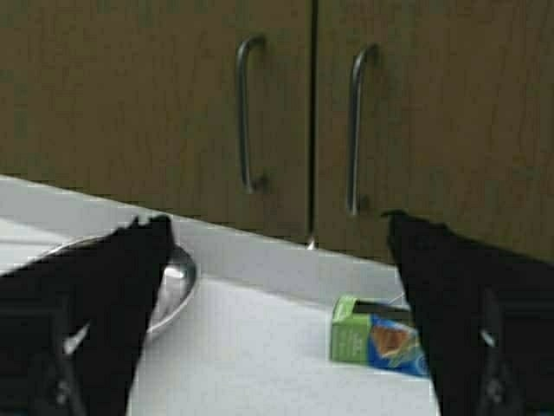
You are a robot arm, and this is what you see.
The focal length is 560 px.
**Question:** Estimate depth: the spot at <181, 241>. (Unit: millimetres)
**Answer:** 782 millimetres

